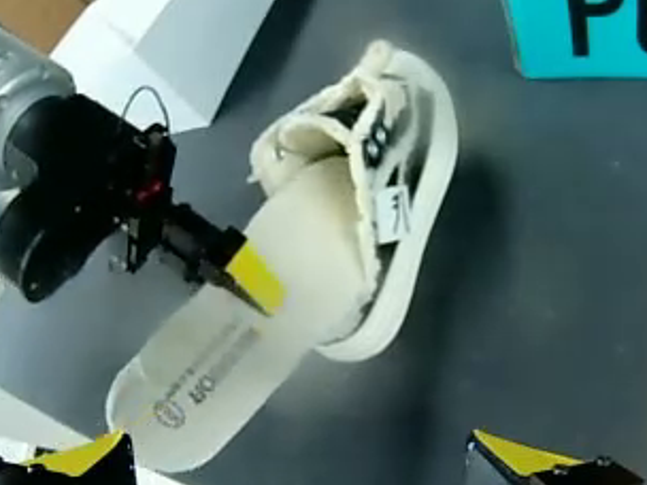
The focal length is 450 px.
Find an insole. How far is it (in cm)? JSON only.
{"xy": [218, 358], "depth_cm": 23.2}
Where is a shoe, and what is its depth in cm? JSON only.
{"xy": [388, 118], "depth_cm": 28.1}
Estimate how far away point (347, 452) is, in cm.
28.5
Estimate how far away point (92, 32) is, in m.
0.676
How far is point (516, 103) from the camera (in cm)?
32.5
